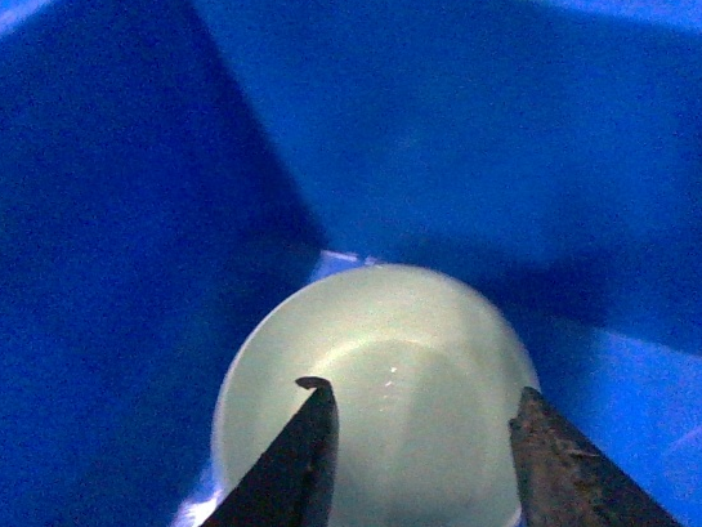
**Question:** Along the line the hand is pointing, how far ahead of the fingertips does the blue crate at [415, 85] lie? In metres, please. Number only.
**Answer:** 0.141

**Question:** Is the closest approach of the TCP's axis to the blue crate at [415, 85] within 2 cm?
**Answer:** No

